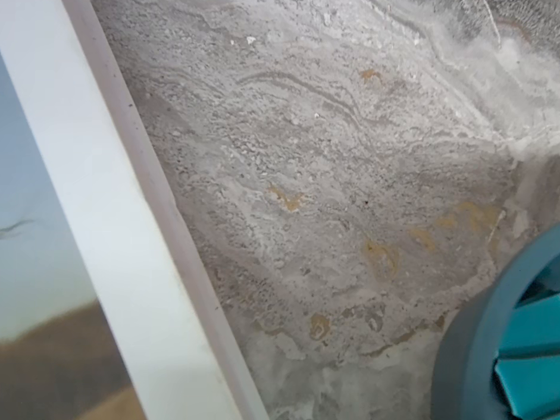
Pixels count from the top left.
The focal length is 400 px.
Distance of the point at (556, 182) relative to the point at (3, 312)? Report lengths in centimeters.
18.3
Tell me the distance between the camera and the point at (66, 113). Report lengths in centimeters.
12.3
Depth-wise, the point at (3, 312) or the point at (556, 182): which comes first?
point at (3, 312)
For this image, determine the depth of the point at (196, 378). Report lengths in centimeters.
10.2
Are the camera and the point at (535, 398) less than 20 cm apart?
yes
The point at (403, 69) closer than 7 cm to the lens?
no
Give me the range from the camera to the point at (237, 81). Report lengths in centimeters.
16.6
